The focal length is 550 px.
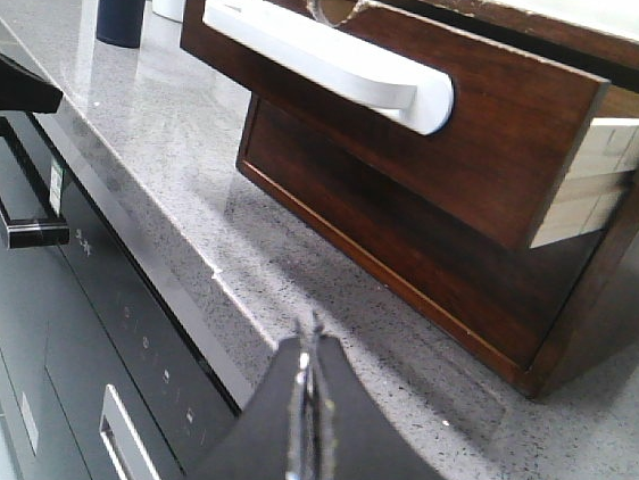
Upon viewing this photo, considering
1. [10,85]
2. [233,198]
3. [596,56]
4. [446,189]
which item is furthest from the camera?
[233,198]

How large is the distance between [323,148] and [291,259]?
0.330ft

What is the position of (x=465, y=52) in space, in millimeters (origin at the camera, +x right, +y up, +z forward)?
(67, 85, 254)

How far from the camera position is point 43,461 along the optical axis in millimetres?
843

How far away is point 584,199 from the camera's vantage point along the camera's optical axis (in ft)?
0.872

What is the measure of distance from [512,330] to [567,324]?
0.112 ft

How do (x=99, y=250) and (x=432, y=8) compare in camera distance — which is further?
(x=99, y=250)

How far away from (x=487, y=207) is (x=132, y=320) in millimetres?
382

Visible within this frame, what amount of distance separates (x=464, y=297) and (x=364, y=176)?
12.0 centimetres

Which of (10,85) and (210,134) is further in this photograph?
(210,134)

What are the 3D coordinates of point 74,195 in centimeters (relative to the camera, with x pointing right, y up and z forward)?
(-28.4, 5.2, 64.4)

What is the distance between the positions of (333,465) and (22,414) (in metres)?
1.053

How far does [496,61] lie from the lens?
24.4 centimetres

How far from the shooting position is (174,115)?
2.129 ft

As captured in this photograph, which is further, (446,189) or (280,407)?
(446,189)

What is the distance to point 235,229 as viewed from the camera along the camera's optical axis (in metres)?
0.441

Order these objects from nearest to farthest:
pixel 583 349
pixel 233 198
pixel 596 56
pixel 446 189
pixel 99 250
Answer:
pixel 446 189 < pixel 596 56 < pixel 583 349 < pixel 233 198 < pixel 99 250

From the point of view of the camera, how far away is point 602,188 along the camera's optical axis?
27.3 centimetres

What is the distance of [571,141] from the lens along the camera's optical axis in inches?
8.82

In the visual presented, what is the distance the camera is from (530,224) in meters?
0.241

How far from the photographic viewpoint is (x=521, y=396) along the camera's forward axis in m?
0.348

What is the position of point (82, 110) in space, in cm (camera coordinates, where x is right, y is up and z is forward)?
(-24.8, 13.5, 57.8)

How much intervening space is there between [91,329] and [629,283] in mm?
531
